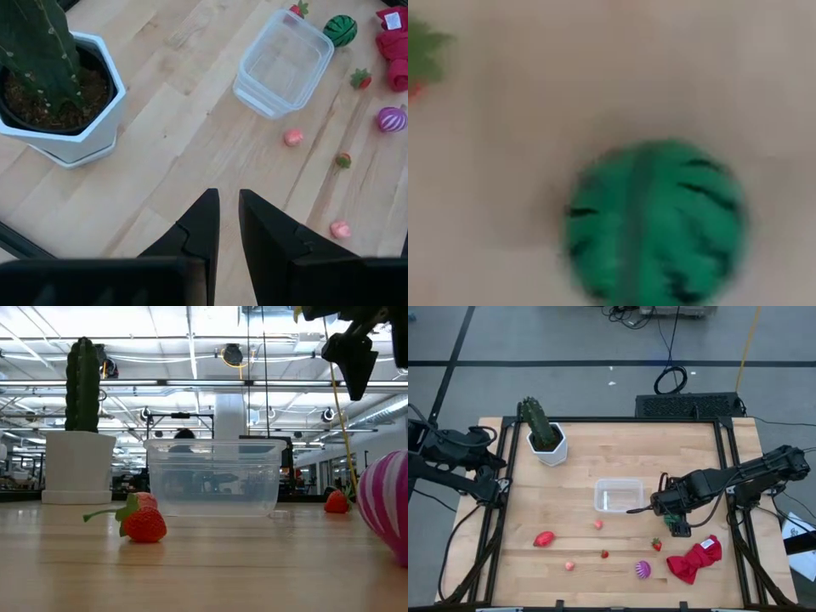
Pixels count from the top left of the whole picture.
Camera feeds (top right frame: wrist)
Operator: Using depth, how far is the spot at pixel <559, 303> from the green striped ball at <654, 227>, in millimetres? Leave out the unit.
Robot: 78
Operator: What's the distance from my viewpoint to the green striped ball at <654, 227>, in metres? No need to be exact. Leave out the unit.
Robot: 0.20
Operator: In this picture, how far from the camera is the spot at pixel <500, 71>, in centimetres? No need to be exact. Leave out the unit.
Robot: 24
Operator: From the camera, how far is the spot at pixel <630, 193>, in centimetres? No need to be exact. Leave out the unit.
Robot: 20
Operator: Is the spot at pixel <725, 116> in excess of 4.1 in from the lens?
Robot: yep
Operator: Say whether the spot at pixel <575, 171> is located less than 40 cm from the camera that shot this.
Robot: yep
